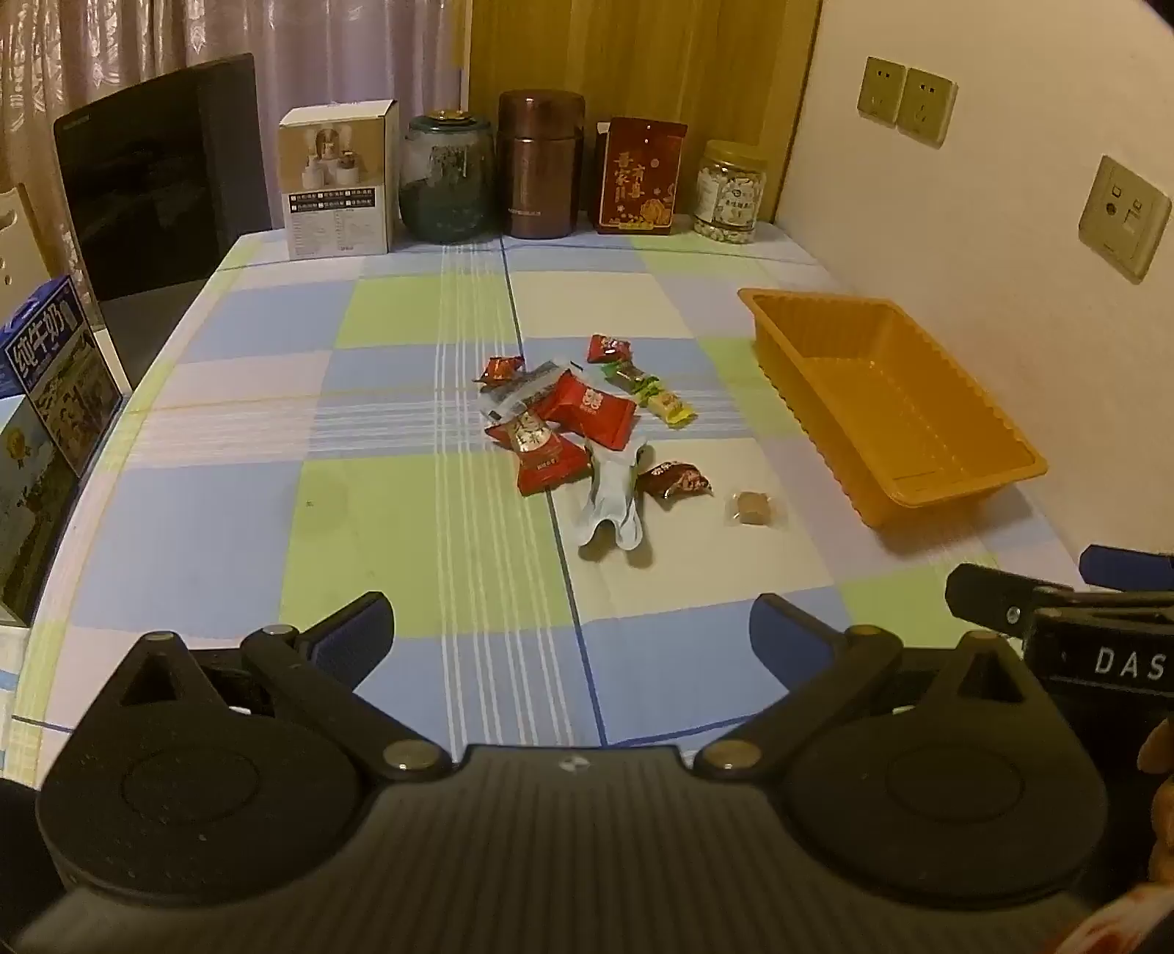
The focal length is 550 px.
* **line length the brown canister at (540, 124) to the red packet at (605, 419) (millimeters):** 420
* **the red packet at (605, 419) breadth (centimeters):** 3.5
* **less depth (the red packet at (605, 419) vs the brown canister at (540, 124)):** red packet
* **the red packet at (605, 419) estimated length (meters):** 0.066
